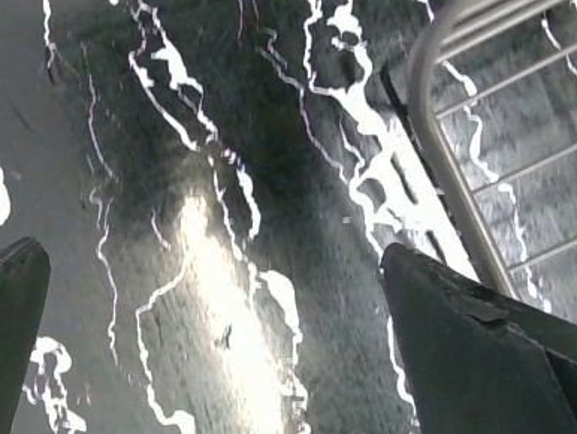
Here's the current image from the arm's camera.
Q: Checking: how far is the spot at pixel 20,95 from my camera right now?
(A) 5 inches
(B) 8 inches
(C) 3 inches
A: B
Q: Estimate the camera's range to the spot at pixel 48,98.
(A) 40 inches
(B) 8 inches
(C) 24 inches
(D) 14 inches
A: B
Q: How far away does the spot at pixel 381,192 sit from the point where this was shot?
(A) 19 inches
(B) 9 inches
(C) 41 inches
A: B
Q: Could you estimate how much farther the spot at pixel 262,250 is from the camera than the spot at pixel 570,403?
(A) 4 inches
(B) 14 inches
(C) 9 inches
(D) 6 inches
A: D
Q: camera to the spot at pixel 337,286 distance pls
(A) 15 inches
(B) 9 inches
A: B
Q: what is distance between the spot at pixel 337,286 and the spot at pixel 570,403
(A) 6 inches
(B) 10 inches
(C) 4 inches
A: A
